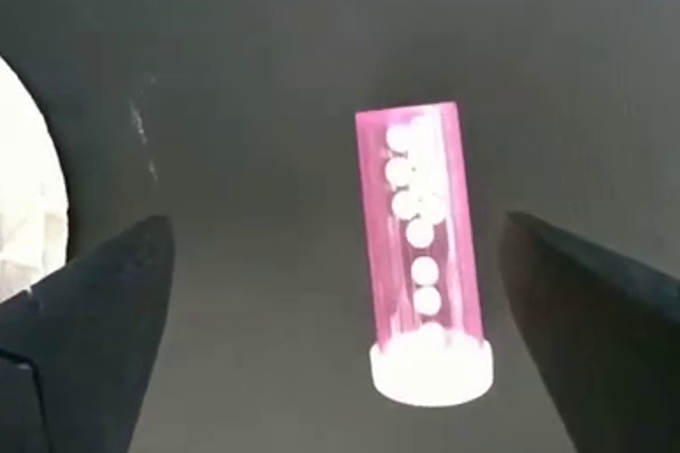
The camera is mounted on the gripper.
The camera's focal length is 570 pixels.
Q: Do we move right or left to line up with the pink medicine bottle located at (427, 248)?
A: Pretty sure it's right.
